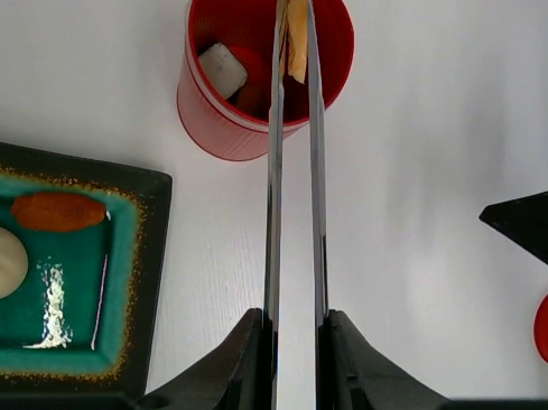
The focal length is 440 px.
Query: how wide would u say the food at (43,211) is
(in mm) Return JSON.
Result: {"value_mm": 31}
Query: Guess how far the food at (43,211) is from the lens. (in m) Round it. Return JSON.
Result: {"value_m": 0.34}
